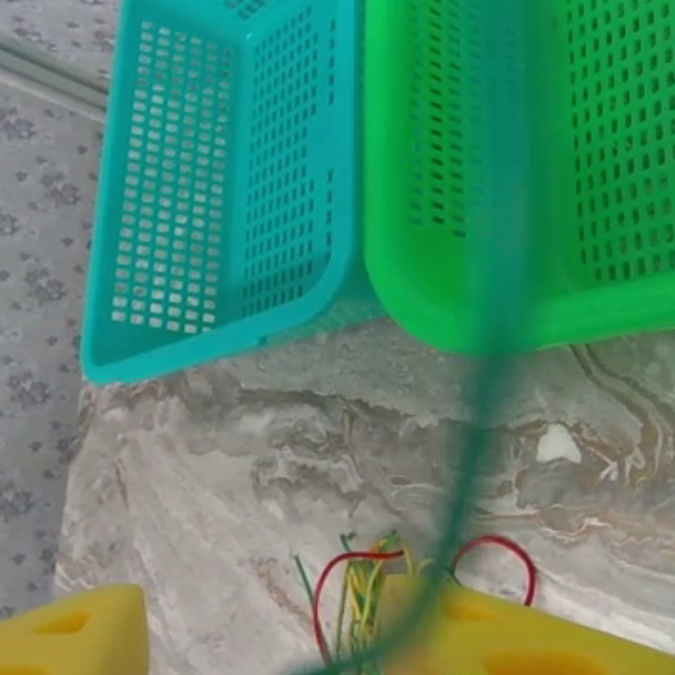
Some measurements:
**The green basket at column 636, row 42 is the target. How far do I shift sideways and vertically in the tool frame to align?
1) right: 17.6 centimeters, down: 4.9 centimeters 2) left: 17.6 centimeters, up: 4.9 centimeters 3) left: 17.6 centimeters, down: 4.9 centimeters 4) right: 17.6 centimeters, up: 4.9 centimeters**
4)

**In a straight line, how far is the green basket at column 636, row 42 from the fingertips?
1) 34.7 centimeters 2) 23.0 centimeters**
1)

